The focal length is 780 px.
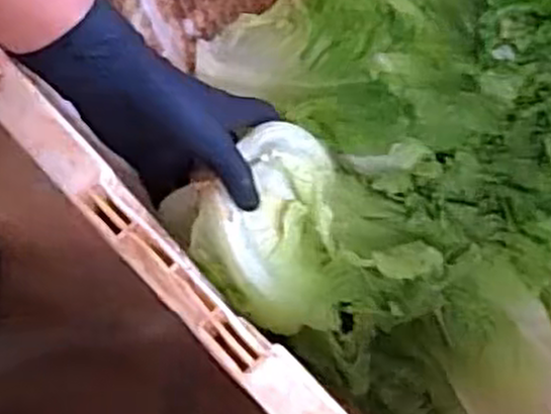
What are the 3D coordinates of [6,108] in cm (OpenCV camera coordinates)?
(-12.4, -4.6, 38.0)

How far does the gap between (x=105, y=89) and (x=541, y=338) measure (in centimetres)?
37.0

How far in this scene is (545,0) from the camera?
558 mm

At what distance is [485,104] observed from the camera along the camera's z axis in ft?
1.982

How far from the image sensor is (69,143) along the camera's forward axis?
36.7 centimetres

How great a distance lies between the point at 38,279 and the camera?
74.4cm

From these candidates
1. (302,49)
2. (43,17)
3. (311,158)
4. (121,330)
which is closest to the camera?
(43,17)

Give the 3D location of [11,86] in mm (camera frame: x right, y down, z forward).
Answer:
(-123, -57, 384)

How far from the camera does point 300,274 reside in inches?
20.01

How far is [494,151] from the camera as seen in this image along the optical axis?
620 millimetres

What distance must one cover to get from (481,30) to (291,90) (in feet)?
0.521

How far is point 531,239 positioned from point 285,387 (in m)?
0.361

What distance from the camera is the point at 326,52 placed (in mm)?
628

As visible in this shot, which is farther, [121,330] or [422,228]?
[121,330]

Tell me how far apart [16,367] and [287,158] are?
351 millimetres

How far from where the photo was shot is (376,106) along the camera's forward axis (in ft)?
2.014

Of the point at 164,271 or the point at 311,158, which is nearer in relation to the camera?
the point at 164,271

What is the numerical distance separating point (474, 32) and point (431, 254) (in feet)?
0.615

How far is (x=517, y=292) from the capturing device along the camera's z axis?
0.583 m

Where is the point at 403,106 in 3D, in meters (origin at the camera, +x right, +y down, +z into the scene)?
(0.102, -0.080, 0.610)

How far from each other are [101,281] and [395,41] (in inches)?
13.87

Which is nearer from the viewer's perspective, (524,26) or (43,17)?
(43,17)

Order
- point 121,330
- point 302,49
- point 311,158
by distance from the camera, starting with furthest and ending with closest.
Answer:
point 121,330 → point 302,49 → point 311,158
